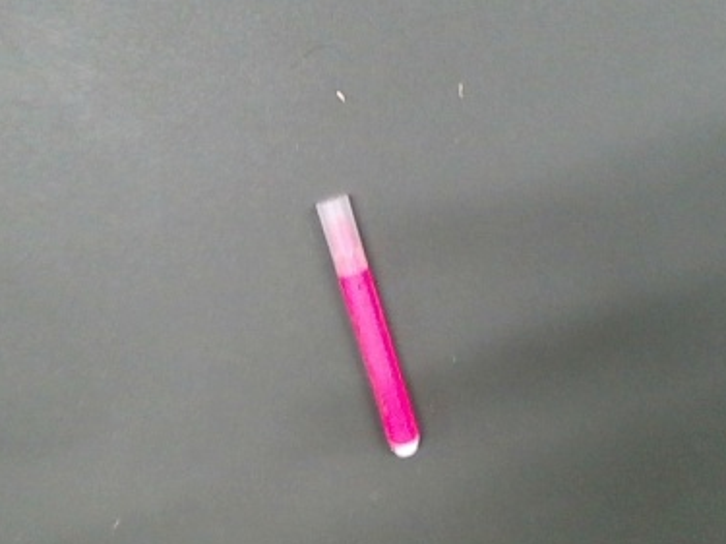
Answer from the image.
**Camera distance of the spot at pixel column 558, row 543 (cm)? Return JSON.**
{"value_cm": 40.1}

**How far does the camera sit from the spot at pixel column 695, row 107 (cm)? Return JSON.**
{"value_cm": 35.9}

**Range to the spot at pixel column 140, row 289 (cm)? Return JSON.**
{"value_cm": 36.4}

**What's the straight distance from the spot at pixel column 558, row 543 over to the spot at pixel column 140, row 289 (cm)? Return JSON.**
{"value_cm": 26.0}

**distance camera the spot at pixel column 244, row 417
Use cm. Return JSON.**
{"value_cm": 37.9}

